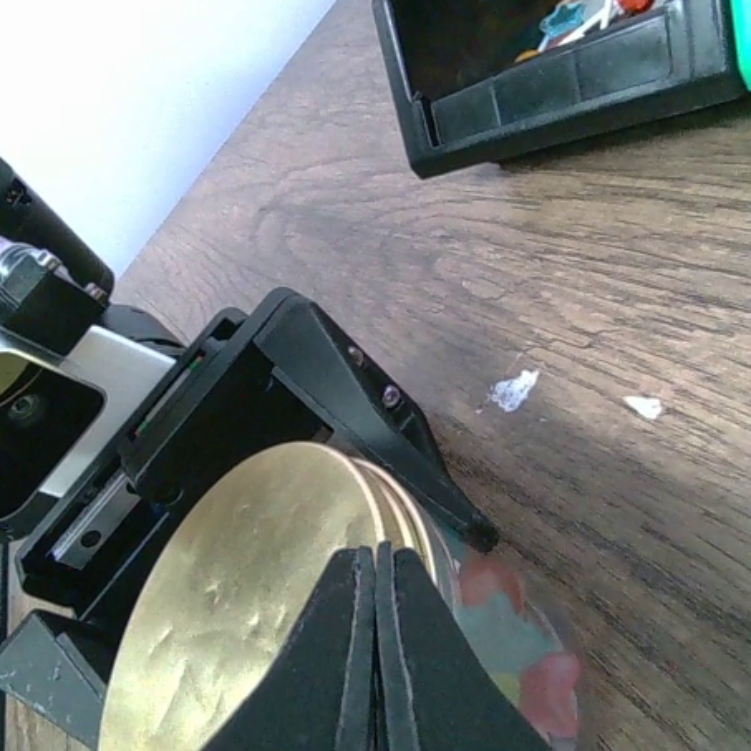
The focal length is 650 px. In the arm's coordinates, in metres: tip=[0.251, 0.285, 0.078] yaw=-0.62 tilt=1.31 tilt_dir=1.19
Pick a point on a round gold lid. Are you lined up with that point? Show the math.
Round gold lid: pixel (229, 586)
Spot straight below the gripper: (598, 706)
Offset right in the image ~ -0.048 m
Offset up in the image ~ 0.017 m
Image right, in the arm's axes = (cos(yaw), sin(yaw)) = (cos(-0.62), sin(-0.62)) = (0.814, -0.581)
Image up, in the arm's axes = (-sin(yaw), cos(yaw)) = (0.581, 0.814)
Move = offset right * image right + offset up * image up = -0.048 * (0.814, -0.581) + 0.017 * (0.581, 0.814) = (-0.029, 0.042) m
Goal = tip + move = (0.251, 0.285) + (-0.029, 0.042) = (0.222, 0.327) m
Distance to move = sqrt((-0.029)**2 + 0.042**2) = 0.051 m
Lined up (within 0.02 m)? 0.051 >= 0.02, so no
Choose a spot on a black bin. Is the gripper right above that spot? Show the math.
Black bin: pixel (455, 15)
Spot straight below the gripper: (598, 706)
Offset right in the image ~ 0.025 m, after correcting for the viewing angle (in raw pixels, the point is left of the landing spot)
Offset up in the image ~ 0.247 m
Image right, in the arm's axes = (cos(yaw), sin(yaw)) = (cos(-0.62), sin(-0.62)) = (0.814, -0.581)
Image up, in the arm's axes = (-sin(yaw), cos(yaw)) = (0.581, 0.814)
Move = offset right * image right + offset up * image up = 0.025 * (0.814, -0.581) + 0.247 * (0.581, 0.814) = (0.164, 0.187) m
Goal = tip + move = (0.251, 0.285) + (0.164, 0.187) = (0.415, 0.472) m
Distance to move = sqrt(0.164**2 + 0.187**2) = 0.249 m
Lined up (within 0.02 m)? 0.249 >= 0.02, so no
